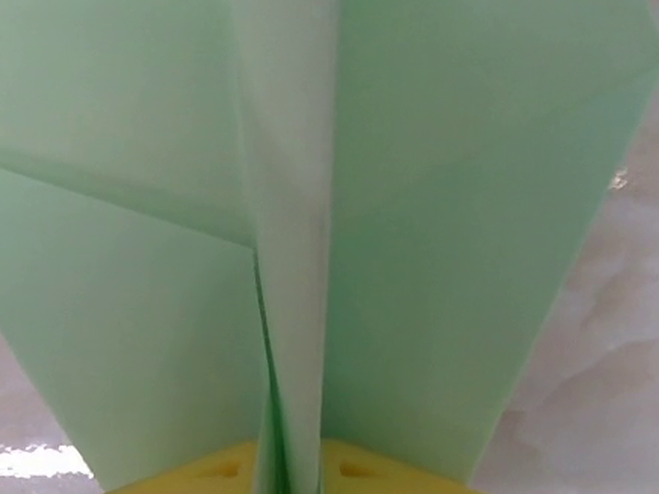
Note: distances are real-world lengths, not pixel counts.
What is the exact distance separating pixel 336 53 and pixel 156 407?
0.204 feet

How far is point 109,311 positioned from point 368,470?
47mm

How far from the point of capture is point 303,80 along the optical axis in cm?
8.8

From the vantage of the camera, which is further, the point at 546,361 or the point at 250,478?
the point at 546,361

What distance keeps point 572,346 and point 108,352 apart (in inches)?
2.96

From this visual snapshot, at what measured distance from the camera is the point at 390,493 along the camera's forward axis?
72 millimetres

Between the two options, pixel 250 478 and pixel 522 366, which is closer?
pixel 250 478

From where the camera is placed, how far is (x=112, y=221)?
3.59 inches

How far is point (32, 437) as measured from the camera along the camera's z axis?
96 mm

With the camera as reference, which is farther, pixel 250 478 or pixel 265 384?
pixel 265 384

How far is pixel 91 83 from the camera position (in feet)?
0.29

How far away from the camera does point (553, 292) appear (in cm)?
9.6

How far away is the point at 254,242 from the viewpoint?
9.3cm

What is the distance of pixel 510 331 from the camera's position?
9.5 cm

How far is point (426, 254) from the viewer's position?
0.09m

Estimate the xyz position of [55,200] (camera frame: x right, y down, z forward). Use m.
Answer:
(-0.043, -0.007, 0.090)

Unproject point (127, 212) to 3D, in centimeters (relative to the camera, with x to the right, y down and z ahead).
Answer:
(-3.2, -0.5, 9.1)

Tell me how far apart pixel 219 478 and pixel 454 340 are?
0.133 ft

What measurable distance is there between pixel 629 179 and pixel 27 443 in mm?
107

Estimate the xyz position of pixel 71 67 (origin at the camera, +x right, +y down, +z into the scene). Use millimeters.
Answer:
(-39, -27, 87)

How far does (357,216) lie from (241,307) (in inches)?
0.92
